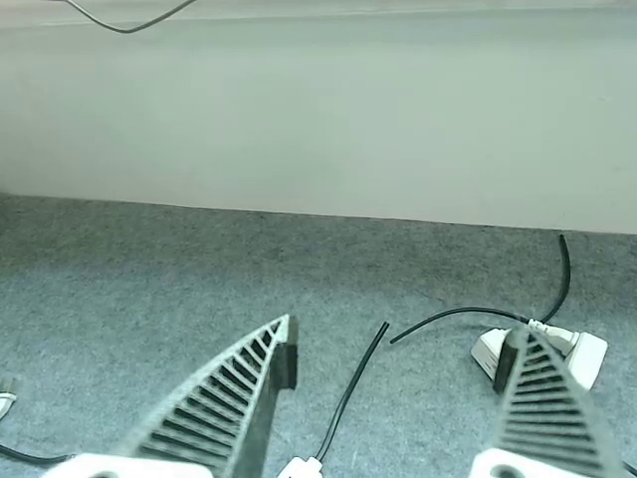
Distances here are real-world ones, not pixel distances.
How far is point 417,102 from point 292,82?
0.383 ft

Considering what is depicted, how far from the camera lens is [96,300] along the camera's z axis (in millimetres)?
477

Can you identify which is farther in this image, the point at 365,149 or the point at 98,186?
the point at 98,186

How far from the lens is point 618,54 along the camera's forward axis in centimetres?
33.7

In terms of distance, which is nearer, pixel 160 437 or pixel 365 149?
pixel 160 437

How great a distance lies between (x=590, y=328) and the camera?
402 millimetres

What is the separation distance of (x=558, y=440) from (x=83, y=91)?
0.539 m

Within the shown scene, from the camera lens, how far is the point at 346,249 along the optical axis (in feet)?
1.608

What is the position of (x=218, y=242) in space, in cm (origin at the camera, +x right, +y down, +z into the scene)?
(-12.9, 0.3, 51.6)

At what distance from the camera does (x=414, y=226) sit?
503 mm

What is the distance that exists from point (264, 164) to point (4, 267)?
328 millimetres

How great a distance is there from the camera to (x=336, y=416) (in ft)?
1.213

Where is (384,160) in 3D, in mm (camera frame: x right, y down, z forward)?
(55, -82, 463)

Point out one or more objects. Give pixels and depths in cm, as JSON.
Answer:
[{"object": "socket", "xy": [589, 358], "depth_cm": 35.5}]

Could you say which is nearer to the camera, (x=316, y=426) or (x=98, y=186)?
(x=316, y=426)

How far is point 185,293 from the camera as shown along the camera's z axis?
47.2 cm

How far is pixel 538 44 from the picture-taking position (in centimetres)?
34.5
